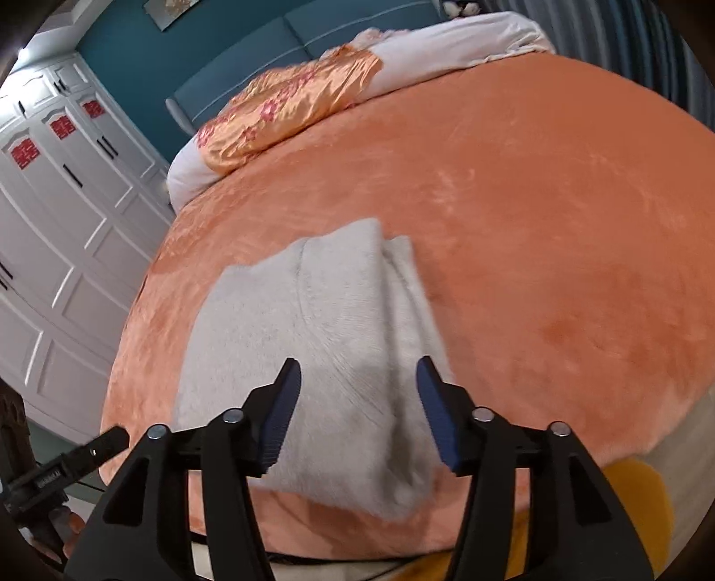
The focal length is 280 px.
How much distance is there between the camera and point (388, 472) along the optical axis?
12.9 cm

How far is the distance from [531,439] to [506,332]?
138 mm

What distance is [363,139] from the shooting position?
521mm

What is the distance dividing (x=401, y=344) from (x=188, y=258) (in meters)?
0.64

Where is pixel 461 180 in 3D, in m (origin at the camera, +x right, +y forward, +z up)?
(0.132, 0.309, 0.141)

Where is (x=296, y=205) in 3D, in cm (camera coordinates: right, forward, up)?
(-10.8, 46.5, 15.4)

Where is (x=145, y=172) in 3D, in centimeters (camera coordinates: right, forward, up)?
(-153.7, 142.0, 87.4)

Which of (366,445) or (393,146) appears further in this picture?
(393,146)

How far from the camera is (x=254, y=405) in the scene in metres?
0.08

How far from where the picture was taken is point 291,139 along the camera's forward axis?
0.80 metres

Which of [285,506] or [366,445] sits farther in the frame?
[285,506]

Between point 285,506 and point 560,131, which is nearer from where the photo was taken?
point 285,506

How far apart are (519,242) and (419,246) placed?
0.340 feet

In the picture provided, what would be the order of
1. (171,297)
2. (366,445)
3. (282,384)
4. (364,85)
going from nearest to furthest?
1. (282,384)
2. (366,445)
3. (171,297)
4. (364,85)

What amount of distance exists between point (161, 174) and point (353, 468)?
231.2 centimetres

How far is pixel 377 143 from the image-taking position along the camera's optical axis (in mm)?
478

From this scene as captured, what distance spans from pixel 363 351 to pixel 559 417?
147 mm

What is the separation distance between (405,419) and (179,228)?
101.5 centimetres

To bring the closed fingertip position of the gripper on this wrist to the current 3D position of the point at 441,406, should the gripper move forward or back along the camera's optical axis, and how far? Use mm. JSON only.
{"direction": "back", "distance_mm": 44}

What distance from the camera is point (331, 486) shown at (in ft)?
0.42

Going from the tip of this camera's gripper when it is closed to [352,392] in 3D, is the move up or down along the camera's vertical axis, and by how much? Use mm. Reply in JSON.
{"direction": "down", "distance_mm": 22}

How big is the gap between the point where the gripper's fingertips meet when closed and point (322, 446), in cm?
5.9

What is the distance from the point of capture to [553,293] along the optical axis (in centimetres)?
18.5

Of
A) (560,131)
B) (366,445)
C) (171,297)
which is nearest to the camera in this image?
(366,445)

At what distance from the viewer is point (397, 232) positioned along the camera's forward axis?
306 mm

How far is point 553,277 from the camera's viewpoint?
0.630 feet

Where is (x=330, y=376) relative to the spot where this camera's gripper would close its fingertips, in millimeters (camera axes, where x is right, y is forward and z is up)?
(-17, 37, -16)
